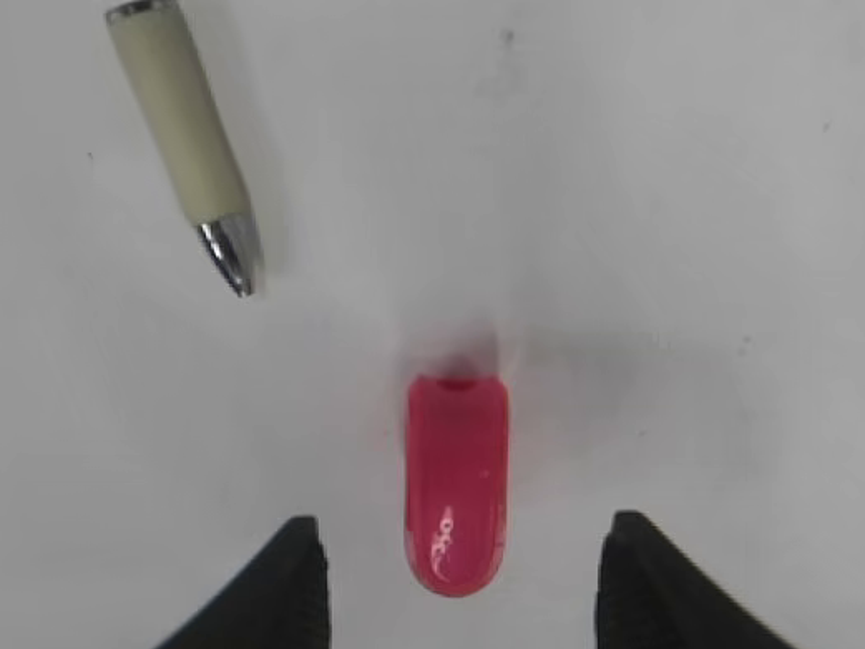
(1) Give the end-effector-frame move to the cream pen, all three parts. (in inches) Digits only. Positive means left and up and forward.
Solution: 1.9, 2.0, 2.3
(2) Work out how far the gripper fingertips are from the red pencil sharpener. (in inches) Digits only.
Solution: 1.1
